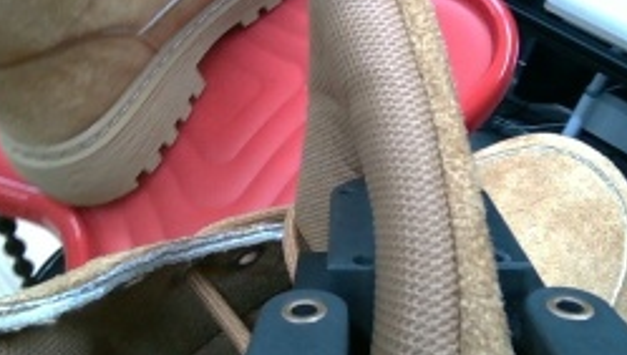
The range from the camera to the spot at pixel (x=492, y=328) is 68 mm.
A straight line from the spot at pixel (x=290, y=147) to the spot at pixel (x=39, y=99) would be 125 mm long.
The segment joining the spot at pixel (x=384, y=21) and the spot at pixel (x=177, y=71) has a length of 239 mm.
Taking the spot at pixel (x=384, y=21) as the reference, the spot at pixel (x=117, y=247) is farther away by 219 mm.
